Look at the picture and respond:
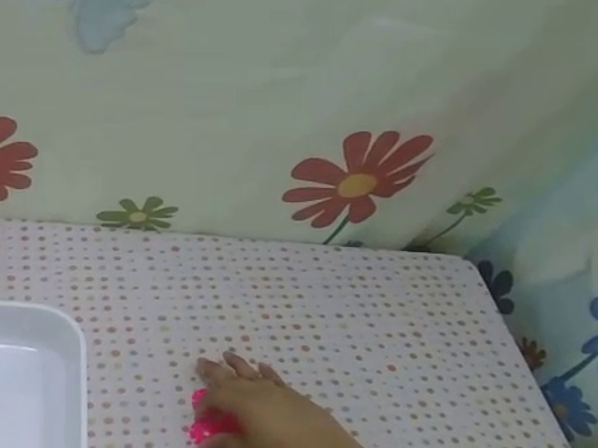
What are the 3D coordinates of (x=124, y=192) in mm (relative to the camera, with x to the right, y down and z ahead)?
(-192, -42, 691)

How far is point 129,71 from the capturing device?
0.555 meters

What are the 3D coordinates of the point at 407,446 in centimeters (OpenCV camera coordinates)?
(10.6, 24.8, 66.8)

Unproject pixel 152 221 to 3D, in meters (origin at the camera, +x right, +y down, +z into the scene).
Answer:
(-0.173, -0.005, 0.745)

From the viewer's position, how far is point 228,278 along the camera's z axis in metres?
0.739

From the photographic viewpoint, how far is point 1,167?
60.9cm

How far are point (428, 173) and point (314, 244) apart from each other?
157mm

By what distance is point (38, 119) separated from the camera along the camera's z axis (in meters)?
0.566

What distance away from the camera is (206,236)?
2.552 ft

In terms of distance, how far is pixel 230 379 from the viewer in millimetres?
584

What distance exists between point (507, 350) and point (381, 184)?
263mm

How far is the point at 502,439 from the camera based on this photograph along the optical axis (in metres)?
0.715

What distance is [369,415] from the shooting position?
67.5 centimetres

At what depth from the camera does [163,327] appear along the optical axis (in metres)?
0.655
